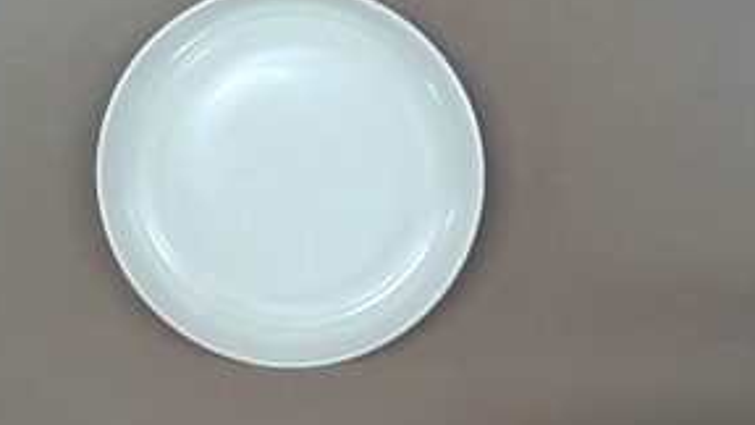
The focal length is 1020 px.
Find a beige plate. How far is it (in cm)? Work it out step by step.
Position in the image: (292, 177)
Edges: (95, 175), (486, 175)
Apparent size = 486 - 95 = 391 px
Actual size ≈ 20.0 cm
Depth = focal length * actual size / apparent size = 1020 * 20.0 / 391 = 52.2 cm
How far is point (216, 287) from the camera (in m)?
0.546
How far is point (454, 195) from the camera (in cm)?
52.7
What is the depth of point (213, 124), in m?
0.535
